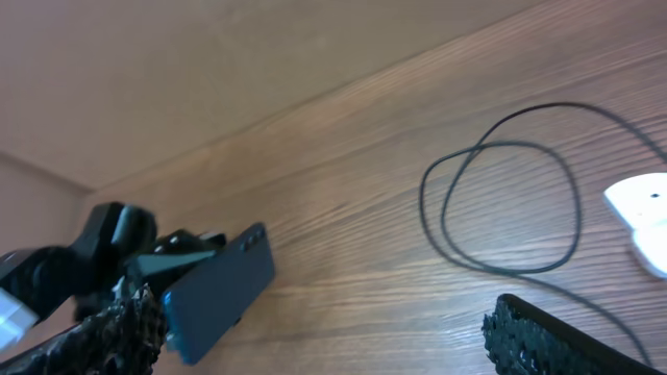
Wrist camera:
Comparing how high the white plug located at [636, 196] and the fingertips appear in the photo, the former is higher.
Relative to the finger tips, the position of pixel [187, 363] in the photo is lower.
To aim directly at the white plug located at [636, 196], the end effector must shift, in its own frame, down.
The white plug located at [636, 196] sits 428 mm from the gripper's fingertips.
